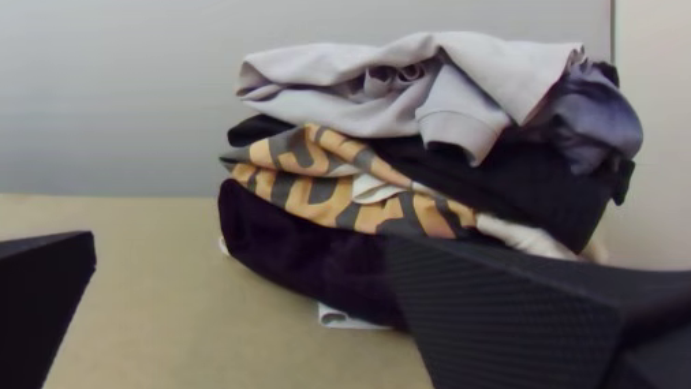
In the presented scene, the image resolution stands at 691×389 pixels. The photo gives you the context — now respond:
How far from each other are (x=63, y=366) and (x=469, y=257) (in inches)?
11.23

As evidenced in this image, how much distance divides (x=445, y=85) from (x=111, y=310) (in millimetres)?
294

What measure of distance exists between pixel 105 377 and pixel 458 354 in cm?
25.5

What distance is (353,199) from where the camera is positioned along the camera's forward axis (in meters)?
0.350

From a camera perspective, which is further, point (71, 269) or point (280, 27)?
point (280, 27)

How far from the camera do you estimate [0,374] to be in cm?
5.8

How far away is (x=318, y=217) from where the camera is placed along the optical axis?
34.9 cm

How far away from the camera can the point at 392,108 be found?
0.326 m

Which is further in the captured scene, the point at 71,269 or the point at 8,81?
the point at 8,81

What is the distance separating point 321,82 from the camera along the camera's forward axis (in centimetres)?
36.0

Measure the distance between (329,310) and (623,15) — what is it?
71.2 centimetres

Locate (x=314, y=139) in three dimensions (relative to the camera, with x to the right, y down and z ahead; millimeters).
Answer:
(-23, -41, 350)

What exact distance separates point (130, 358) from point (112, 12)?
51.3 centimetres

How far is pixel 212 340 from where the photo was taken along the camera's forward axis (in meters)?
0.308

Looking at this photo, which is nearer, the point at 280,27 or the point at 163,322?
the point at 163,322

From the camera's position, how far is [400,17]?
63.3cm

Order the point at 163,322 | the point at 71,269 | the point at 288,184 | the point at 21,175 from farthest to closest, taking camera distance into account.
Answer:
1. the point at 21,175
2. the point at 288,184
3. the point at 163,322
4. the point at 71,269

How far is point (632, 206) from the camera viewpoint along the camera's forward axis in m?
0.633

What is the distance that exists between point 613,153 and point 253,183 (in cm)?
27.0

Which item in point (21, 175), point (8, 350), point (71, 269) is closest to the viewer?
point (8, 350)

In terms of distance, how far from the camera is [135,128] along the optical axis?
25.12 inches

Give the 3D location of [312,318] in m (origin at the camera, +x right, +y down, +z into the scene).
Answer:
(-0.022, 0.092, 0.339)

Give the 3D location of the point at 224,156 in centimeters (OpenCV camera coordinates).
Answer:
(-9.5, -3.0, 36.2)
